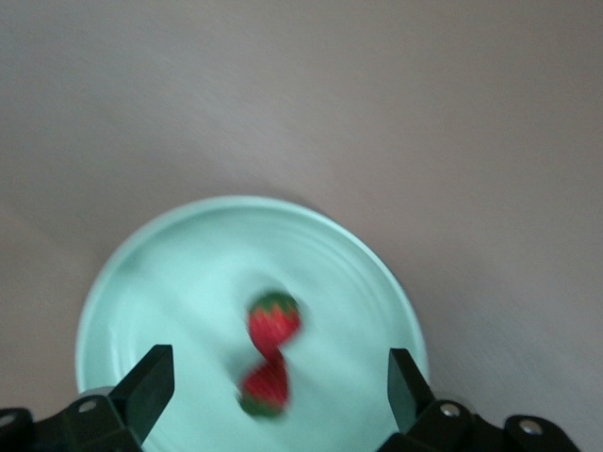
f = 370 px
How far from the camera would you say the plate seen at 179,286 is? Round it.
23 centimetres from the camera.

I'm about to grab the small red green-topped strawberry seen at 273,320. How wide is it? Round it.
That'd be about 3 centimetres.

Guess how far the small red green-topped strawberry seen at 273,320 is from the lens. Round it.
The depth is 22 centimetres.

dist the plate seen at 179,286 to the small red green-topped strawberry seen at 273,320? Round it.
It comes to 6 centimetres.

